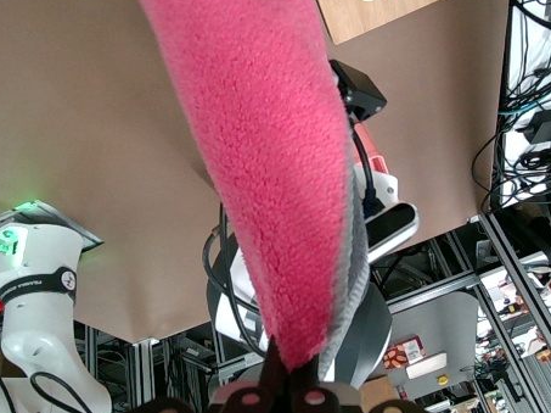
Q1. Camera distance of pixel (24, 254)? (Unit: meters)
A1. about 0.942 meters

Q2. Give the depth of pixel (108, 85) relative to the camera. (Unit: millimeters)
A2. about 754 millimeters

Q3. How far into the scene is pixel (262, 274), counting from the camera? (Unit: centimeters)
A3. about 14.7 centimeters

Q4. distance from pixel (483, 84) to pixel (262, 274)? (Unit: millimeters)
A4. about 955 millimeters

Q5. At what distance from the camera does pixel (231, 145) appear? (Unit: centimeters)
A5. about 15.4 centimeters

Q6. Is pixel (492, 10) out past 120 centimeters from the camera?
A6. no

